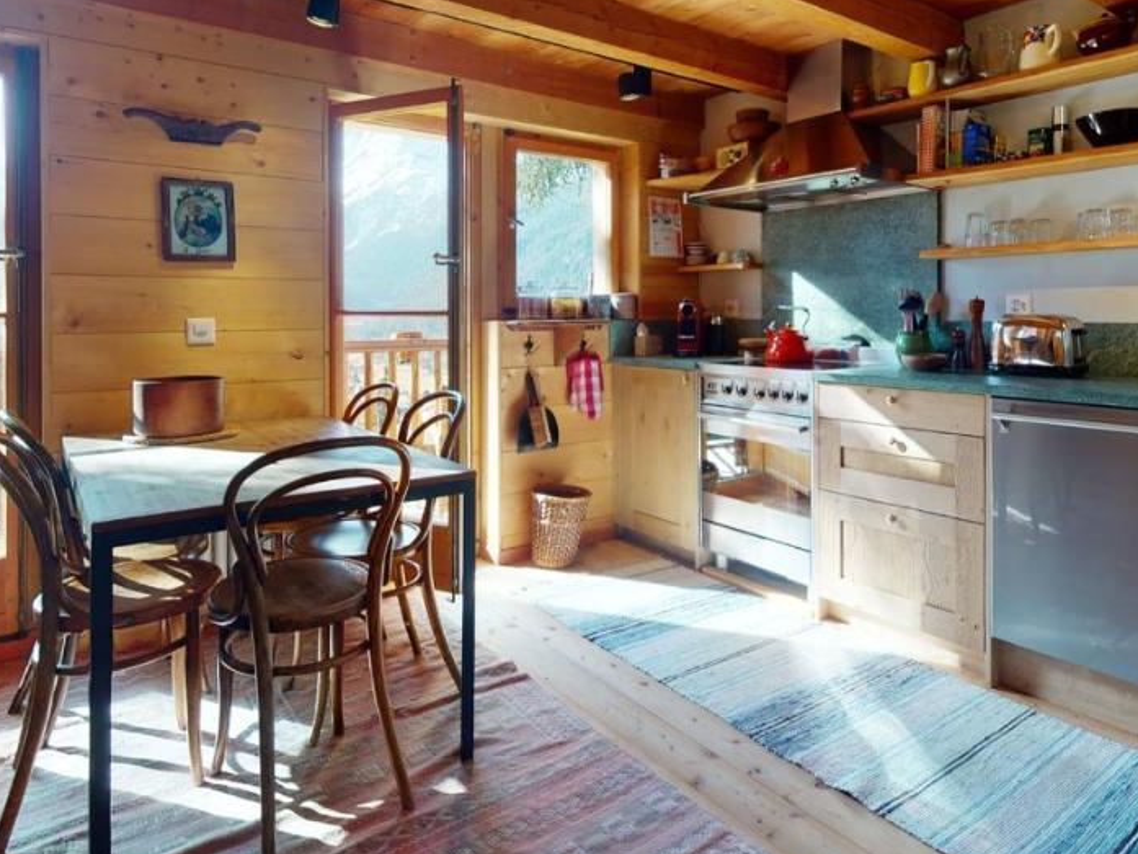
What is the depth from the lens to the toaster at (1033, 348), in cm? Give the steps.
Edge pixels: (990, 342), (1086, 346)
Real span parallel to the image plane ≈ 32.9 cm
Apparent span = √((1086 - 990)² + (346 - 342)²) = 96 px
Focal length ≈ 820 px
Distance from the camera = focal length · real span / apparent span = 820 · 32.9 / 96 = 281.0 cm
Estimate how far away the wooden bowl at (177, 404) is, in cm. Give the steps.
Edge pixels: (131, 408), (224, 408)
Real span parallel to the image plane ≈ 28.7 cm
Apparent span = 224 - 131 = 93 px
Distance from the camera = focal length · real span / apparent span = 820 · 28.7 / 93 = 253.1 cm
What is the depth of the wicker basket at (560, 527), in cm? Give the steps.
Edge pixels: (560, 484), (560, 569)
Real span parallel to the image plane ≈ 39.1 cm
Apparent span = 569 - 484 = 85 px
Distance from the camera = focal length · real span / apparent span = 820 · 39.1 / 85 = 377.2 cm
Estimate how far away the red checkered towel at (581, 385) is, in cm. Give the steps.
Edge pixels: (585, 340), (589, 420)
Real span parallel to the image plane ≈ 39.2 cm
Apparent span = √((589 - 585)² + (420 - 340)²) = 80 px
Distance from the camera = focal length · real span / apparent span = 820 · 39.2 / 80 = 401.8 cm
